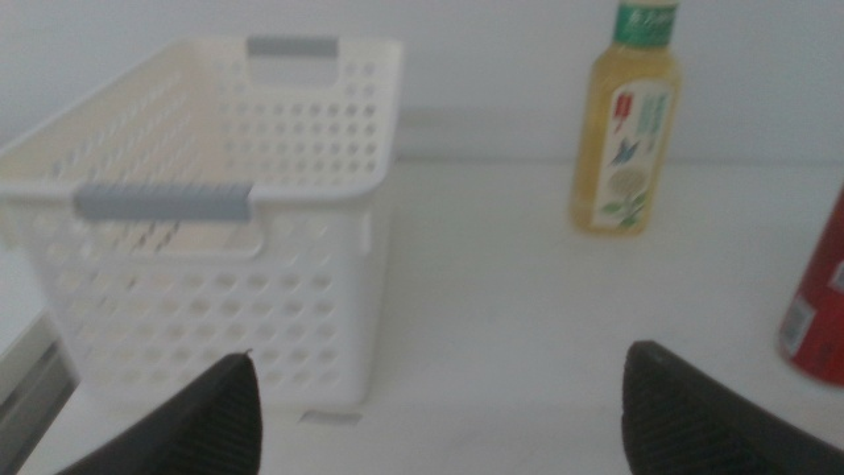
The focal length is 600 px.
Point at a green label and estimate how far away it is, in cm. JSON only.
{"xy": [646, 21], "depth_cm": 41.4}
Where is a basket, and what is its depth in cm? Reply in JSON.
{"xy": [191, 193], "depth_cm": 24.5}
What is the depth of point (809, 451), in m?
0.08
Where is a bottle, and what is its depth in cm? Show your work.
Location: (634, 81)
Edge pixels: (586, 108), (669, 122)
Apparent span = √((669 − 586)² + (122 − 108)²) = 84 px
Real span ≈ 6.0 cm
Depth = focal length × real span / apparent span = 600 × 6.0 / 84 = 42.9 cm
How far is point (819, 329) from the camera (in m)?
0.34
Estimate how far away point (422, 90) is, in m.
0.60
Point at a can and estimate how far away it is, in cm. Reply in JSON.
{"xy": [813, 322], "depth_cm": 34.5}
